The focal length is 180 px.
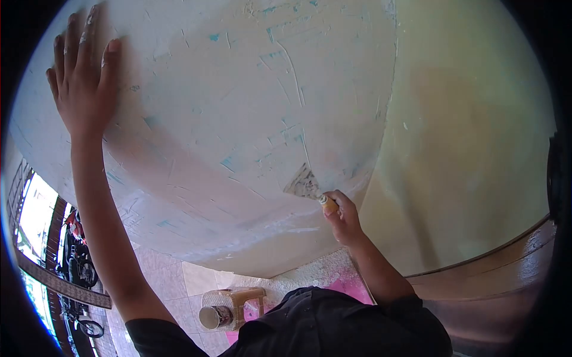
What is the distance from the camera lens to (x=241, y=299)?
0.962 meters

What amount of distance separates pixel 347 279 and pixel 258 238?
43.35 inches

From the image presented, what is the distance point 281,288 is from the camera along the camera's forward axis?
1.302m

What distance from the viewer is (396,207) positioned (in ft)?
1.471

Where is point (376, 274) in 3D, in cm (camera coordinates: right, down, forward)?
(20.5, 21.2, 32.4)

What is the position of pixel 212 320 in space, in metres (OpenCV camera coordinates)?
(-0.423, 0.838, 0.777)

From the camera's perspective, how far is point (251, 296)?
1096mm

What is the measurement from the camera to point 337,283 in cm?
124.3

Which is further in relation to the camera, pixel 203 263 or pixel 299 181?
pixel 203 263

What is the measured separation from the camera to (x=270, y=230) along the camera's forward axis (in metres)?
0.549

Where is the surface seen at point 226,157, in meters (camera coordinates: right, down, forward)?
(-0.091, -0.034, 0.274)

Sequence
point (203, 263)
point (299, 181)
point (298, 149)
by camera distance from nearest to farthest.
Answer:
point (299, 181) → point (298, 149) → point (203, 263)

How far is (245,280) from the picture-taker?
137.6 centimetres

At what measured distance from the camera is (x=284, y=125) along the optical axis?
0.886 feet

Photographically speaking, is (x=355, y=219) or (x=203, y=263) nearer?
(x=355, y=219)

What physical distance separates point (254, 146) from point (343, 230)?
227 millimetres

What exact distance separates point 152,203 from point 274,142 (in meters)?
0.255

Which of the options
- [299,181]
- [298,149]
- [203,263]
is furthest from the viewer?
[203,263]

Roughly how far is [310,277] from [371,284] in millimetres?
1123

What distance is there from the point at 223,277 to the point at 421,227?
1603 mm

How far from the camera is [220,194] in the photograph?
1.101 ft

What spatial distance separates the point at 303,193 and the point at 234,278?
1469 mm
